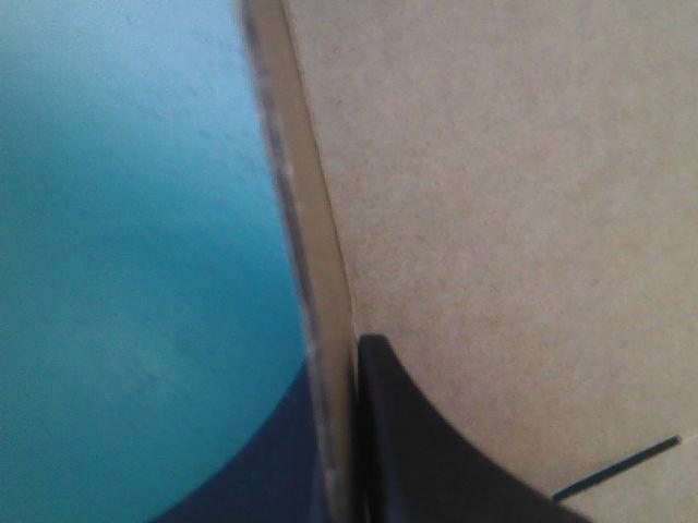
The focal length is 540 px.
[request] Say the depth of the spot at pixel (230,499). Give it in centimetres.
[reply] 6 cm.
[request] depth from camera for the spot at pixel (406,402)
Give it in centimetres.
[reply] 9 cm.
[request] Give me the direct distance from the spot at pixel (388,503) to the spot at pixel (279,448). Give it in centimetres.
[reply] 2 cm.
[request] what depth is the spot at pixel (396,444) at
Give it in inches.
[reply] 3 in.
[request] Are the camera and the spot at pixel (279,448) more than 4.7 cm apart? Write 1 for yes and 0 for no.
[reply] 1
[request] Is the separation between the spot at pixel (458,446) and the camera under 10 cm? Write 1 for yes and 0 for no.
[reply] 1
